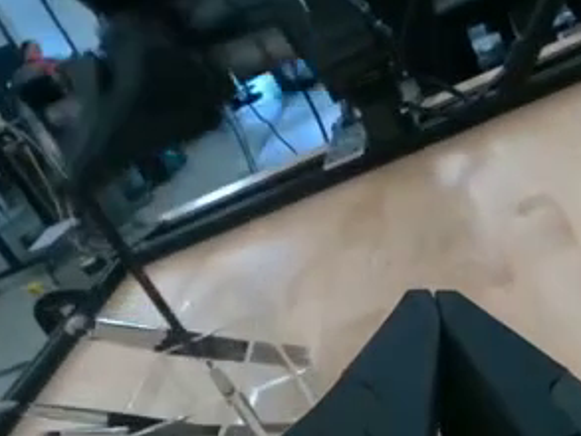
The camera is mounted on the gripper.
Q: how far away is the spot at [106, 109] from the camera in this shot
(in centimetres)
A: about 29.9 centimetres
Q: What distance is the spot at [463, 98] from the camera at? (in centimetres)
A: about 67.9 centimetres
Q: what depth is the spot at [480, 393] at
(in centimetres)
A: about 7.3 centimetres
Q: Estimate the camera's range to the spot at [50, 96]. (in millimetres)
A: about 371 millimetres
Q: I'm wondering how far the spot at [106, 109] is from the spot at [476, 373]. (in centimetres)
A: about 25.7 centimetres
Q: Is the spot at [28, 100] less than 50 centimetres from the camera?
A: yes
